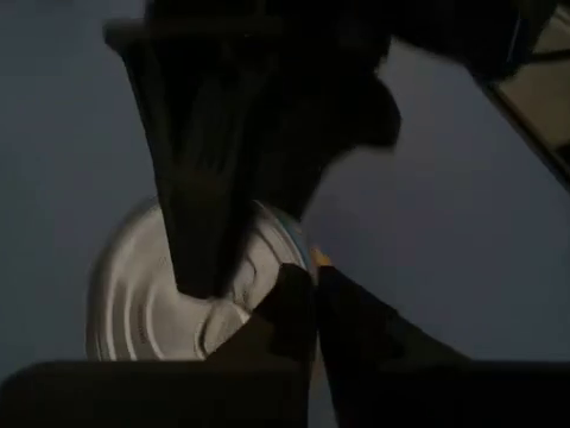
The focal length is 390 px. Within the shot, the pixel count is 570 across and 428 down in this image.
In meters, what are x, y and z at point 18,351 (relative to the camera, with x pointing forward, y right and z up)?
(0.188, -0.132, -0.068)

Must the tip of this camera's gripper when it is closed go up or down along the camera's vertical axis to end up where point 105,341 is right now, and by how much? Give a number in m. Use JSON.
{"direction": "down", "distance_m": 0.022}

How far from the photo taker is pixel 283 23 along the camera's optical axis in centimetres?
9.3

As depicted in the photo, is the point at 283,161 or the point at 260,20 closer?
the point at 260,20

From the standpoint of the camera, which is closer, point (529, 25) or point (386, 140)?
point (529, 25)

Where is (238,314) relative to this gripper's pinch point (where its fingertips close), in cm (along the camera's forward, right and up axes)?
(0.4, -2.4, -1.0)

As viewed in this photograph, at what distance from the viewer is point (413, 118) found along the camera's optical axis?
29.9cm

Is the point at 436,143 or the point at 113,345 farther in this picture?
the point at 436,143

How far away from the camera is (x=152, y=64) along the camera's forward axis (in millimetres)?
100

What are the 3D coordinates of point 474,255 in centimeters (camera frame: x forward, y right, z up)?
(23.6, 11.7, -2.5)

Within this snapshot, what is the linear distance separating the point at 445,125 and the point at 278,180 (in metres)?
0.207

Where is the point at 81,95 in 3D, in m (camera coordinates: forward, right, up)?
(0.288, -0.153, 0.089)

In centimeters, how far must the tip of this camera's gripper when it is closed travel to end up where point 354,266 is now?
12.1

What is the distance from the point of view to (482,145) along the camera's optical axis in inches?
11.34

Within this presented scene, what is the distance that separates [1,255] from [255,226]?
182 millimetres

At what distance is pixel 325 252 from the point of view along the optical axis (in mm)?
230

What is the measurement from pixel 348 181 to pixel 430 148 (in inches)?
2.88

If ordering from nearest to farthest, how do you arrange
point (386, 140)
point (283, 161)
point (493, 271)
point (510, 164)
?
point (283, 161), point (386, 140), point (493, 271), point (510, 164)

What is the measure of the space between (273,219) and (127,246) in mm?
52

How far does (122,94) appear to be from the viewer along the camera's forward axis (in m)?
0.292

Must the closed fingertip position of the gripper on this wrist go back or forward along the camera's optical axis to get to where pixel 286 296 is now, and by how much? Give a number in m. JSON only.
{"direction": "back", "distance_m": 0.027}

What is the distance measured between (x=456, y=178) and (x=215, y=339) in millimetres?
218

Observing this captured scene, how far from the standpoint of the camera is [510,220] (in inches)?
9.92

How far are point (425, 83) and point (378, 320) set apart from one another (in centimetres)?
29.9

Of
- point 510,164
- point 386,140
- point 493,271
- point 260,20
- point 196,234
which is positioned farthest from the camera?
point 510,164

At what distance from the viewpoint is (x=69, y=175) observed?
24.8 centimetres

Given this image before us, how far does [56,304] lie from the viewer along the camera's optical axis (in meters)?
0.201
